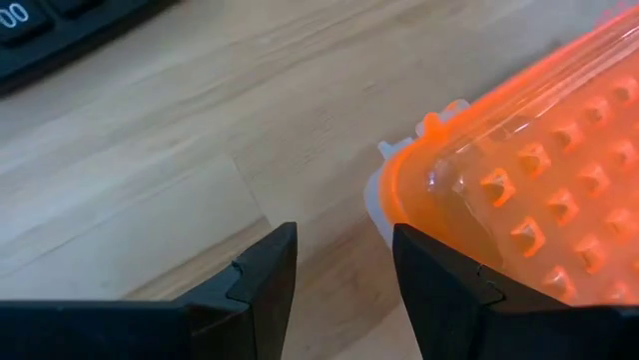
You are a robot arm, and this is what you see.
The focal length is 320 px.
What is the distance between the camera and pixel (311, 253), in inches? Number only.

5.7

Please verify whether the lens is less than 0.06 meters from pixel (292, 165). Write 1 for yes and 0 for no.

0

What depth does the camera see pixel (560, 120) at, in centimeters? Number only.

13.0

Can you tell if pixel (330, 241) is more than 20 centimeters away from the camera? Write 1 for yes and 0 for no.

0

